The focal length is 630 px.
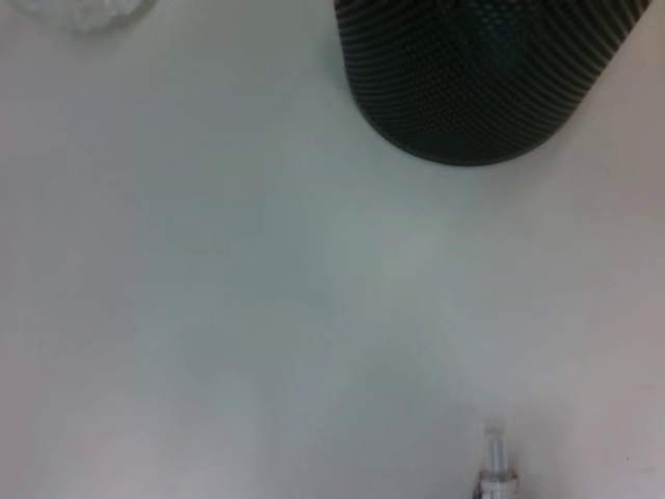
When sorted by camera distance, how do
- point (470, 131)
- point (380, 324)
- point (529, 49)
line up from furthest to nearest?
point (380, 324) > point (470, 131) > point (529, 49)

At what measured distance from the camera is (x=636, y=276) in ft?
0.60

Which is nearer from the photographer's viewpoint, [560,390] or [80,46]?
[560,390]

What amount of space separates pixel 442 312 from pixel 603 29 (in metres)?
0.09

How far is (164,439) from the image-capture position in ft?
0.62

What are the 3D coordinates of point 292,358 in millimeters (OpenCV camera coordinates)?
(-14, 32, 188)

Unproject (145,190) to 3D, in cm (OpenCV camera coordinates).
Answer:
(-6.2, -1.9, 20.1)

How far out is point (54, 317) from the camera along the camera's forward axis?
0.20 m

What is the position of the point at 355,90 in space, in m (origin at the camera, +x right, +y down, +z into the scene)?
(0.005, -0.047, 0.186)

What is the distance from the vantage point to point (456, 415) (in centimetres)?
18.1

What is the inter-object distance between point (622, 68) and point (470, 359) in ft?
0.33

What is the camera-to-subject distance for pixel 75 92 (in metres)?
0.21

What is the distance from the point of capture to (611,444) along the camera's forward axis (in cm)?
17.6

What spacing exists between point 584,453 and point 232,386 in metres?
0.10

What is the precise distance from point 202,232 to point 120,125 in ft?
0.15

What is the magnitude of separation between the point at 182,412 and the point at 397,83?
0.374 ft

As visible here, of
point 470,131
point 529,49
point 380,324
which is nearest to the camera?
point 529,49

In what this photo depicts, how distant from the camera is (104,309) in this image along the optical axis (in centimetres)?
19.7

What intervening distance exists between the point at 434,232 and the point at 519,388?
5.1 cm

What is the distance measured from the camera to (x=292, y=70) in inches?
7.99

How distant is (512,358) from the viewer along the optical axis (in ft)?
0.60

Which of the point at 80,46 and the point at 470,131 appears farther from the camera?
the point at 80,46

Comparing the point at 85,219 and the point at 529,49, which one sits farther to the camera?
the point at 85,219
